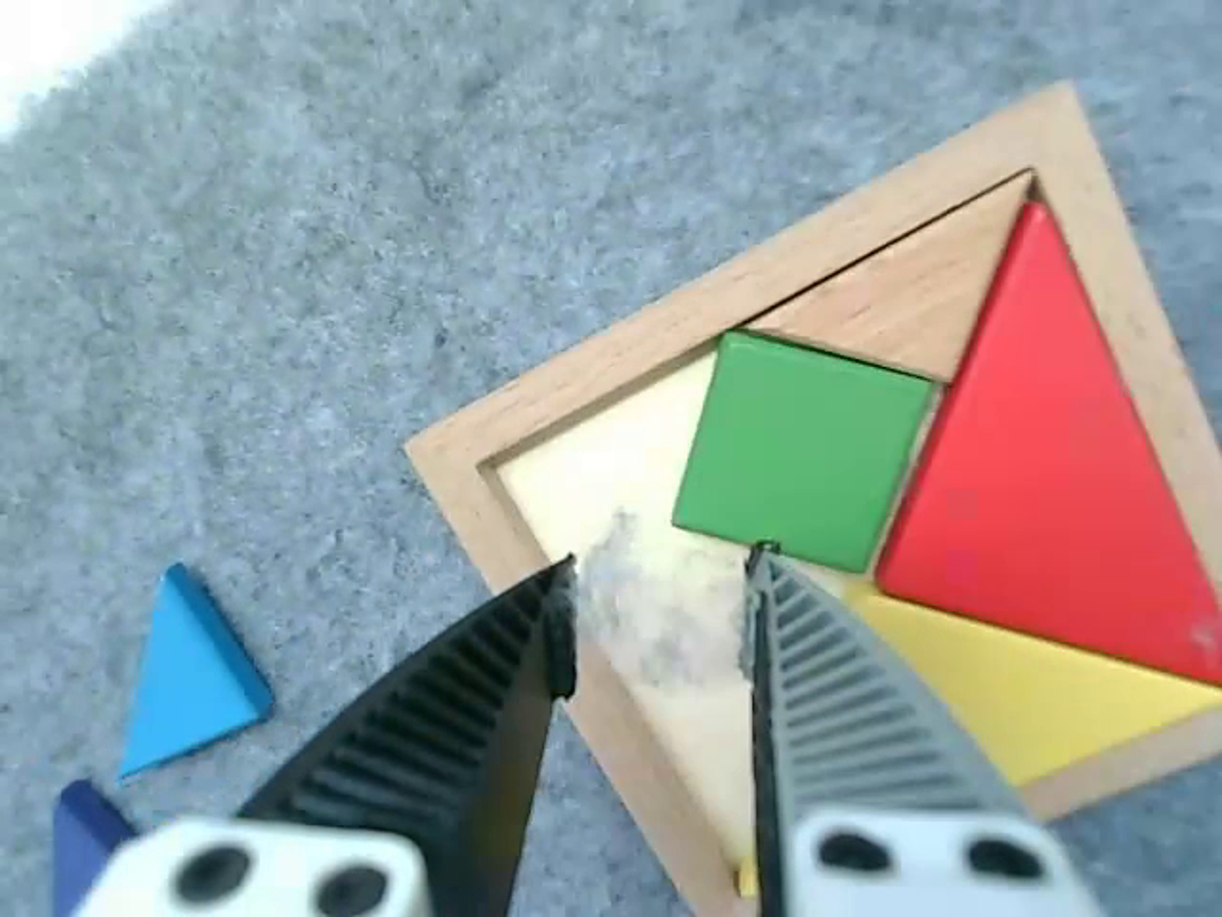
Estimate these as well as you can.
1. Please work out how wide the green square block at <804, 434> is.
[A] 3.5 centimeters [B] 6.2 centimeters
[A]
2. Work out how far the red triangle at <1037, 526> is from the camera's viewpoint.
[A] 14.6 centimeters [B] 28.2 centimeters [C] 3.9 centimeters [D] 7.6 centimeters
[A]
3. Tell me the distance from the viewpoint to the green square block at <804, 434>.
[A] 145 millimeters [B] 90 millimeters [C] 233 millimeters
[A]
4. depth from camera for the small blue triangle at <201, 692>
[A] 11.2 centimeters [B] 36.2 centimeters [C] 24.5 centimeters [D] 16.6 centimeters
[D]
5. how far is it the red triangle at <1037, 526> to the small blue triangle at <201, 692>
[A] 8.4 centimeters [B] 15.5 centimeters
[B]
